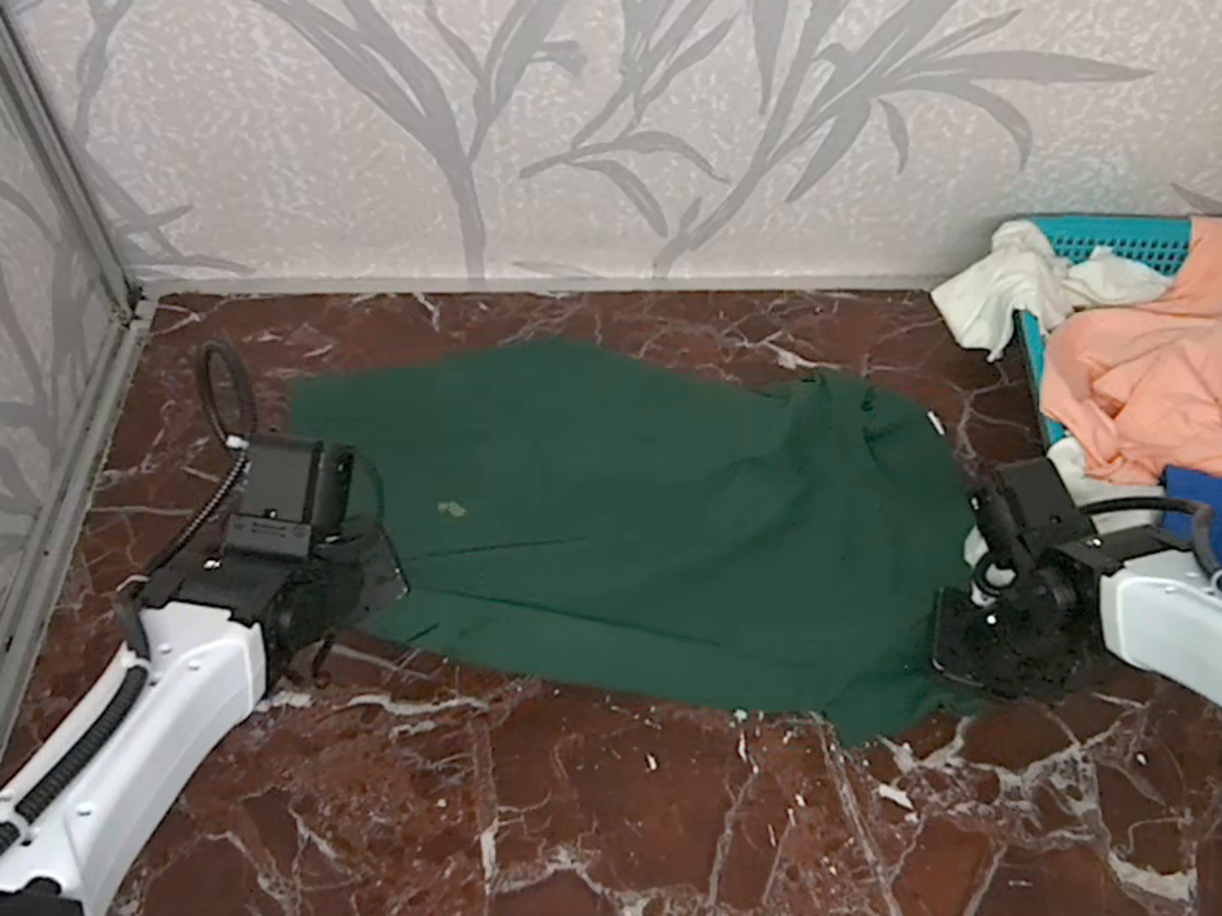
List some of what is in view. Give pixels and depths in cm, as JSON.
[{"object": "peach pink t-shirt", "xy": [1204, 374], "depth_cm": 103.5}, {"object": "teal plastic laundry basket", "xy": [1160, 246], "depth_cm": 117.3}]
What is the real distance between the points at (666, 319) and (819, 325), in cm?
16.2
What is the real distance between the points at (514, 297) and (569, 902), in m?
0.629
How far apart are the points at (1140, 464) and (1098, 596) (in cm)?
35.7
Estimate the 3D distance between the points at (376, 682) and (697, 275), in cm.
57.6
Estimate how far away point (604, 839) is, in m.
0.866
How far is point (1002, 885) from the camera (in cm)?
84.7
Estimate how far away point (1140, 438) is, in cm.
99.7
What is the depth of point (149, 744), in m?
0.509
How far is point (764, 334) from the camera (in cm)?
121.0
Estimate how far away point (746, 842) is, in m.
0.866
